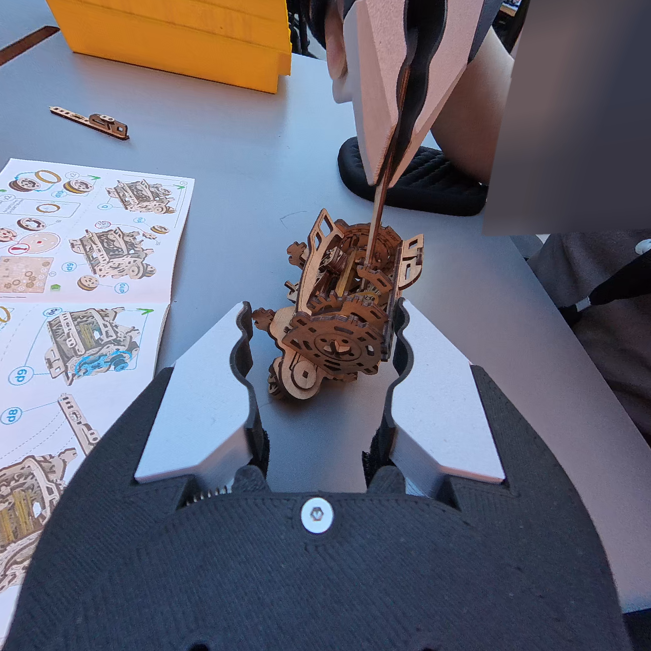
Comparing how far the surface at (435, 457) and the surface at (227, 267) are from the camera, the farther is the surface at (227, 267).
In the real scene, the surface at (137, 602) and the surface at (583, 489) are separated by 23.9 cm, point to point.
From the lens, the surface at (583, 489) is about 17.2 cm away.
